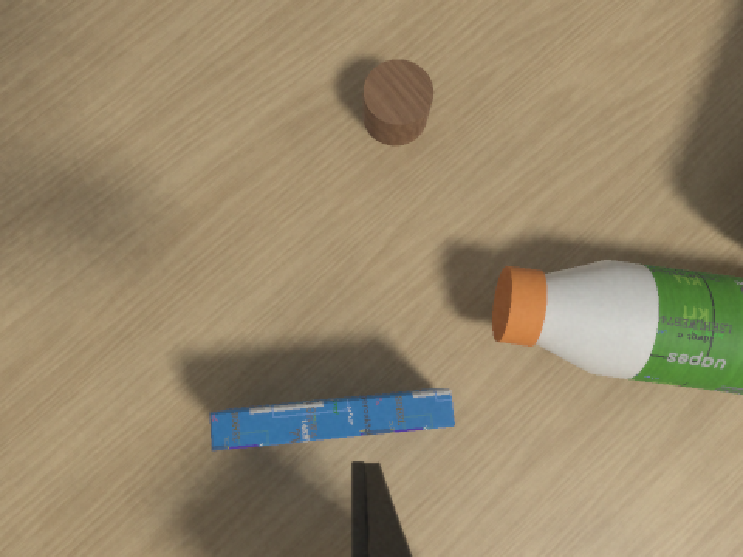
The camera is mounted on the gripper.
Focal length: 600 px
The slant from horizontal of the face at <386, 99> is 0 deg.
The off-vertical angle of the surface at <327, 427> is 90 deg.
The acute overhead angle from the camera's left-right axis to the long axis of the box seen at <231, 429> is 6 deg.
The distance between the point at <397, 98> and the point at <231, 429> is 0.15 meters.
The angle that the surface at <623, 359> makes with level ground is 50 deg.
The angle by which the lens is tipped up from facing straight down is 10 deg.
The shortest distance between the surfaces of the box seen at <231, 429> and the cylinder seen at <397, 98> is 0.11 meters.
